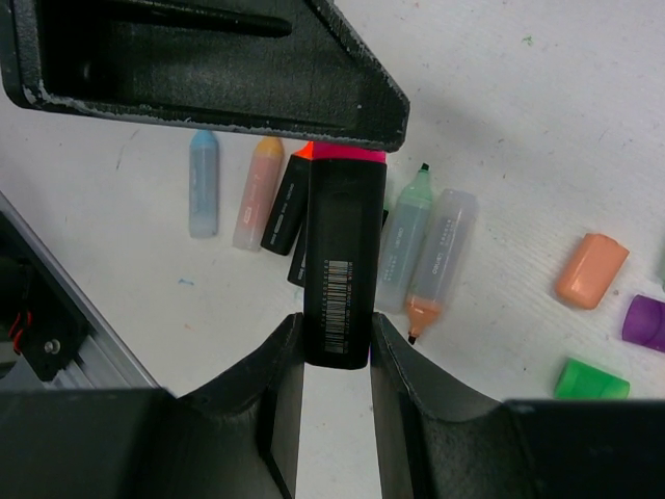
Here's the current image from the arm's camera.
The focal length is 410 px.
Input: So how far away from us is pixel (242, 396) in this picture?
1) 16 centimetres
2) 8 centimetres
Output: 2)
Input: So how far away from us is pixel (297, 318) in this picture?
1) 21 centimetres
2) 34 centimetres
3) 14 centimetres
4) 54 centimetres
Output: 3)
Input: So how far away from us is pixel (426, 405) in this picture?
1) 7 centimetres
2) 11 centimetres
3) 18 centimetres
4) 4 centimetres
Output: 1)
